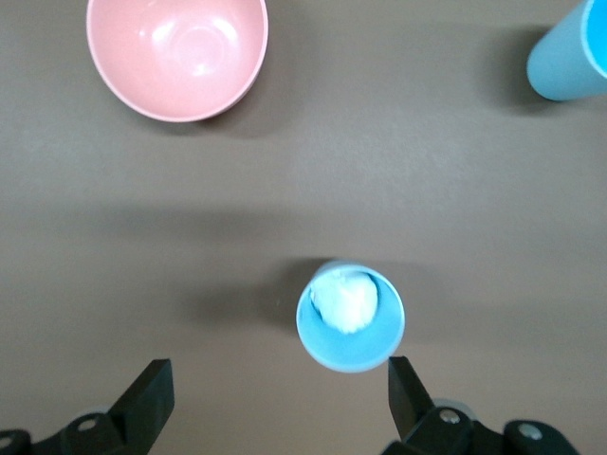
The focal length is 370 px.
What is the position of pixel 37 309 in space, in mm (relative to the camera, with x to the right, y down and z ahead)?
(-262, 79, 354)

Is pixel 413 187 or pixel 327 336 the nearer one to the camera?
pixel 327 336

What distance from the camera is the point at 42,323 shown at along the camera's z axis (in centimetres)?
35.6

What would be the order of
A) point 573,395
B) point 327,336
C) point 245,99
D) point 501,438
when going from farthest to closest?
point 573,395 → point 245,99 → point 327,336 → point 501,438

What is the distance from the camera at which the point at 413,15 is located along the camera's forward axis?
12.23 inches

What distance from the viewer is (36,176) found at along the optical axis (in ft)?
1.11

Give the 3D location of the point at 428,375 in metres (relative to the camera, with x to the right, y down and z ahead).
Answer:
(0.117, 0.141, 0.350)

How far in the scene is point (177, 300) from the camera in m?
0.35

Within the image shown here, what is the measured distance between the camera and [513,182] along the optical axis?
32.5 centimetres

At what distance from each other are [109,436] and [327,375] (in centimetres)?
27.9

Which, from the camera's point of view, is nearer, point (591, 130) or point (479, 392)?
point (591, 130)

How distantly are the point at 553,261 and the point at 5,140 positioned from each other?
0.52 m

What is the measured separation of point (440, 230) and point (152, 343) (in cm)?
29.4

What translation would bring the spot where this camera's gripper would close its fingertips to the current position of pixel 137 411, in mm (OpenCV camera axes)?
(-44, 0, -46)

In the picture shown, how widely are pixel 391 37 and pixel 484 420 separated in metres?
0.37

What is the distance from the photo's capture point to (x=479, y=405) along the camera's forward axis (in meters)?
0.35

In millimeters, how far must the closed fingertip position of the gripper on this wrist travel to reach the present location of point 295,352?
196

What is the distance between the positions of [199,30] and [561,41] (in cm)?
27.9

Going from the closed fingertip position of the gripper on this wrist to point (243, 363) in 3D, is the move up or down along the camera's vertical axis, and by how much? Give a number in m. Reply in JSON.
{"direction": "down", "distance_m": 0.070}

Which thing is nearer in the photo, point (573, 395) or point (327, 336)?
point (327, 336)

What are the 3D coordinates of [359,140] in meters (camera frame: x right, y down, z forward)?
(0.048, -0.078, 0.325)

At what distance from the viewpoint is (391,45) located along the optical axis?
31.4cm

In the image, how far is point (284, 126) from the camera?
32.6 centimetres

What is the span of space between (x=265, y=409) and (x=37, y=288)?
0.25 metres

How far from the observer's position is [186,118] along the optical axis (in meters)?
0.28

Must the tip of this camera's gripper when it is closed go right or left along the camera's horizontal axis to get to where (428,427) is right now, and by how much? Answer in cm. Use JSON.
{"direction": "right", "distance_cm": 4.4}

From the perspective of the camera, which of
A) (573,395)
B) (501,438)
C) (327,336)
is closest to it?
(501,438)
